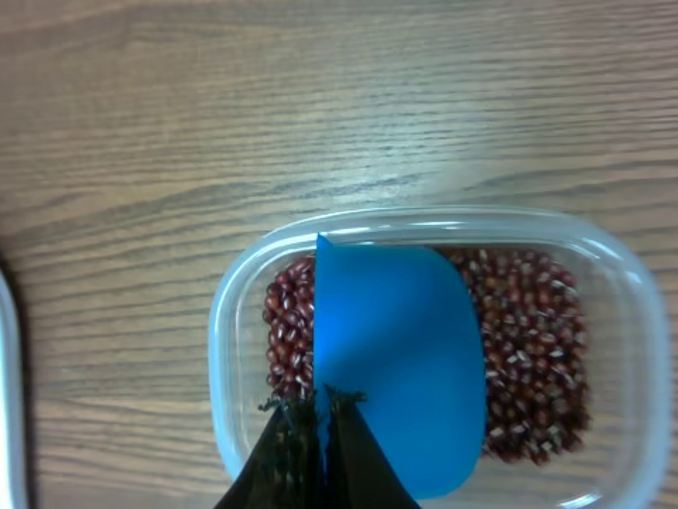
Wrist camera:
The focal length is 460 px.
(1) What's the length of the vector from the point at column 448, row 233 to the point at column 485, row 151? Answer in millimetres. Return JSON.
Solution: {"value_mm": 82}
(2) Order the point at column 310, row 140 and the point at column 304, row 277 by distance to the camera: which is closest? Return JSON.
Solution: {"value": "point at column 304, row 277"}
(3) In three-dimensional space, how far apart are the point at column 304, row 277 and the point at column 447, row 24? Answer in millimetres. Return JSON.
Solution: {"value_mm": 142}
